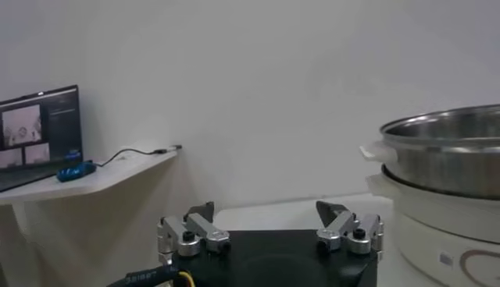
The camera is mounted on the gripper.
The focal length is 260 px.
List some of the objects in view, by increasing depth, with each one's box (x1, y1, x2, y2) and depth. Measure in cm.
1. white electric steamer pot: [360, 105, 500, 287], 32.5 cm
2. blue computer mouse: [56, 161, 97, 182], 59.0 cm
3. black laptop: [0, 86, 83, 191], 82.6 cm

